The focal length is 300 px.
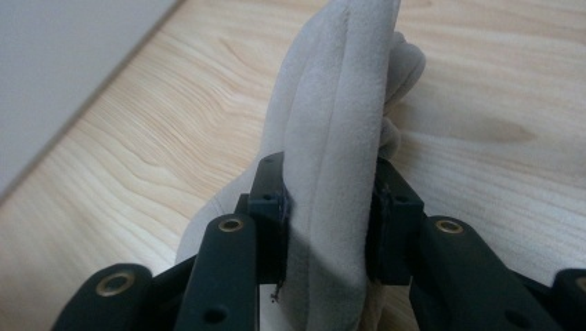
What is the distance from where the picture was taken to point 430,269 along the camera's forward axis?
6.5cm

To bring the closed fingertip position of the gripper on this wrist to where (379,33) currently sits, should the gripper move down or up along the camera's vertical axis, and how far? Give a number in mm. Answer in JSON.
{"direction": "up", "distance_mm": 39}

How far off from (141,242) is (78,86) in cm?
14.2

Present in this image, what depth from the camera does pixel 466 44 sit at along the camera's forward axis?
14.6 cm

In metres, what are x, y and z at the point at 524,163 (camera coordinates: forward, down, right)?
(0.115, -0.001, 0.089)

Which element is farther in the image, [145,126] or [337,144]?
[145,126]

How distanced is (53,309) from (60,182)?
8.4 cm

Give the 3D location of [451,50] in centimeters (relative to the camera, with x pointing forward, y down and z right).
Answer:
(14.8, -5.7, 7.9)

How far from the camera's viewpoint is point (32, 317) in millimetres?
160

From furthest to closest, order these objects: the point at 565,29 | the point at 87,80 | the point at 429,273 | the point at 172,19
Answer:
the point at 172,19 > the point at 87,80 > the point at 565,29 > the point at 429,273

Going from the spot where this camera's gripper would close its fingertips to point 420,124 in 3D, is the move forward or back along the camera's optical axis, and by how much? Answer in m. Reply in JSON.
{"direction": "forward", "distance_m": 0.023}

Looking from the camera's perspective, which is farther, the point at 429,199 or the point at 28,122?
the point at 28,122

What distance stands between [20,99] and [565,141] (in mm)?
301

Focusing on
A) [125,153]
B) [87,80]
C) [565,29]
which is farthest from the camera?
[87,80]

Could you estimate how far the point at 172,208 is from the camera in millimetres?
161

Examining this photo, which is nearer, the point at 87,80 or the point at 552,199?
the point at 552,199

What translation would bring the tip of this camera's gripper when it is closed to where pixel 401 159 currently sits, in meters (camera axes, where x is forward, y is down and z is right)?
(0.018, -0.009, 0.039)

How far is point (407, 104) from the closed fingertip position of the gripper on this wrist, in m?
0.065

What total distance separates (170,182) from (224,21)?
0.128 meters

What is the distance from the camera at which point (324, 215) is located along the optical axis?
7.6 cm

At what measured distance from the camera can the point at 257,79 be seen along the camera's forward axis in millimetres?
183

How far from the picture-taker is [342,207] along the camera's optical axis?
0.245 ft

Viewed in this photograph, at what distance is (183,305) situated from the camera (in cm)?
5.0

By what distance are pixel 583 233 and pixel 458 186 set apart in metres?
0.039

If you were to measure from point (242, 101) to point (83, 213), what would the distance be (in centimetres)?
11.8

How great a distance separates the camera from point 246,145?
16.3 centimetres

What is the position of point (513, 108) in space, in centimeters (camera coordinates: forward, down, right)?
(12.5, -2.4, 9.3)
